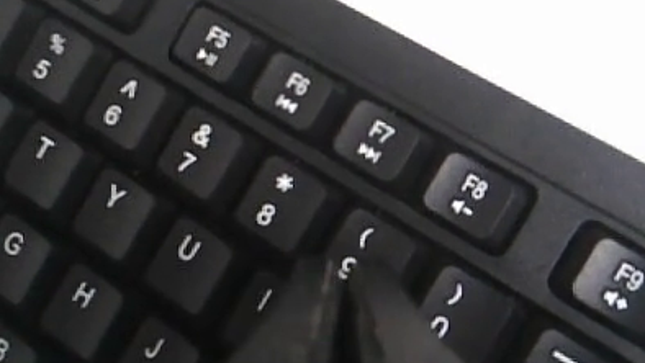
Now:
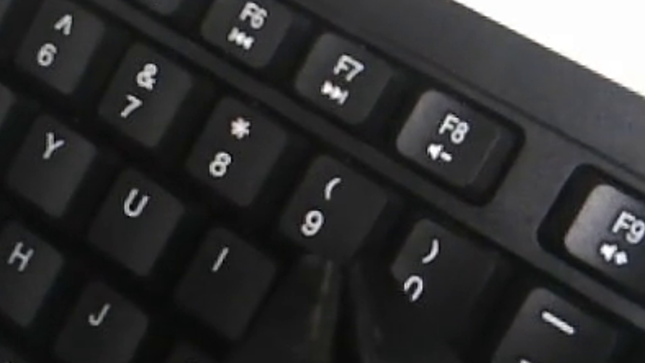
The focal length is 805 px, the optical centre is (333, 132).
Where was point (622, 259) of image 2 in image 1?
[623, 304]
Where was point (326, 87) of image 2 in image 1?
[362, 148]
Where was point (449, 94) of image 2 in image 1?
[470, 156]
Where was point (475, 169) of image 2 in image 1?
[493, 223]
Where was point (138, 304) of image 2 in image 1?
[189, 339]
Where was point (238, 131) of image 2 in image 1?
[282, 185]
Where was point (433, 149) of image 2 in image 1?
[456, 205]
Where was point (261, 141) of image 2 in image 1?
[303, 194]
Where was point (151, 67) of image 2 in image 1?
[206, 127]
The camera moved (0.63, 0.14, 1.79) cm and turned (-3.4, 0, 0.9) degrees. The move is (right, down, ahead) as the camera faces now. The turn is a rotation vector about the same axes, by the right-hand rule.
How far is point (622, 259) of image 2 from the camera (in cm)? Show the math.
Same point in image 1: (623, 304)
Lens distortion: small
With the camera's turn undone = (623, 304) rotated by (3.4, 0, -0.9) degrees = (622, 250)
Parallax in y = 250 − 259 = -9 px, too small to triangulate
Depth by eye ≈ 11.5 cm
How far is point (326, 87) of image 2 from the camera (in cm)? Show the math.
Same point in image 1: (362, 148)
Lens distortion: small
With the camera's turn undone = (362, 148) rotated by (3.4, 0, -0.9) degrees = (362, 100)
Parallax in x = 362 − 326 = 36 px
Pixels from centre = 362 − 333 = 29 px
Depth = (focal length × move right − pixels from centre × move ahead) ÷ parallax = (805 × 0.63 − 29 × 1.79) ÷ 36 = (507.15 − 51.91) ÷ 36 = 455.24 ÷ 36 = 12.6 cm
